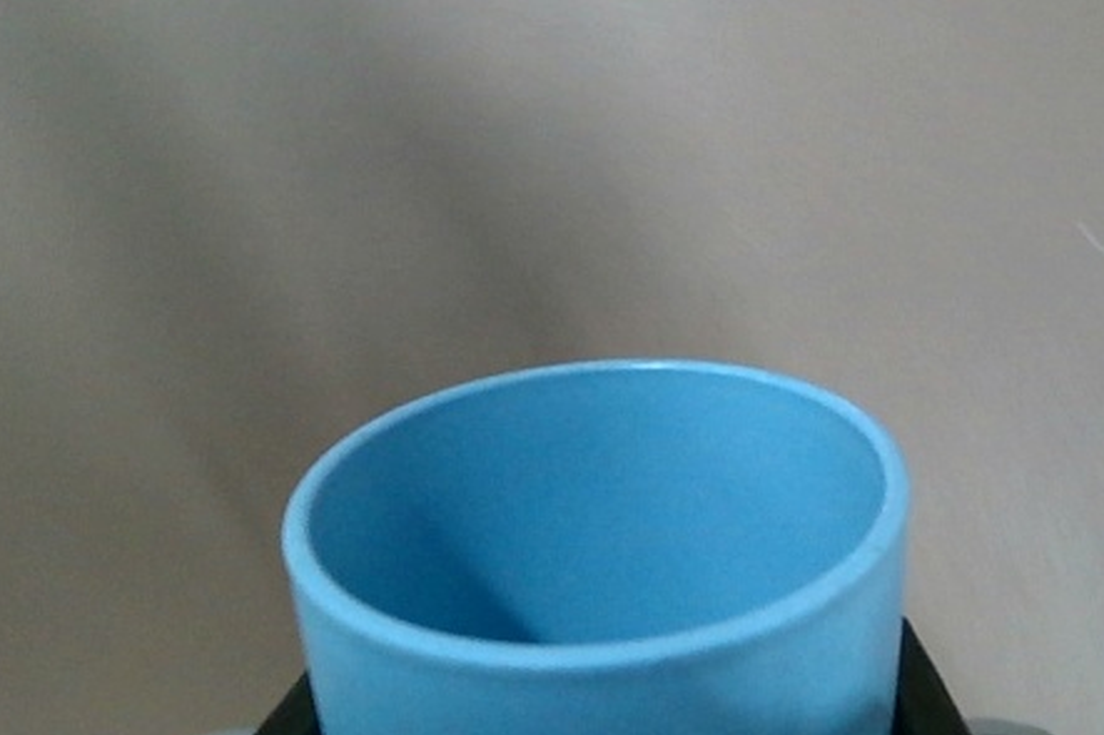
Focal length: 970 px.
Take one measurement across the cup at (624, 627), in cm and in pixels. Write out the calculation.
Physical size: about 7.0 cm
Edge pixels: (300, 627), (898, 627)
Size in the image = 898 - 300 = 598 px
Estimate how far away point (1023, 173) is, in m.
0.29
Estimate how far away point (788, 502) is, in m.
0.15
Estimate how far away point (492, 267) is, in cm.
31.2
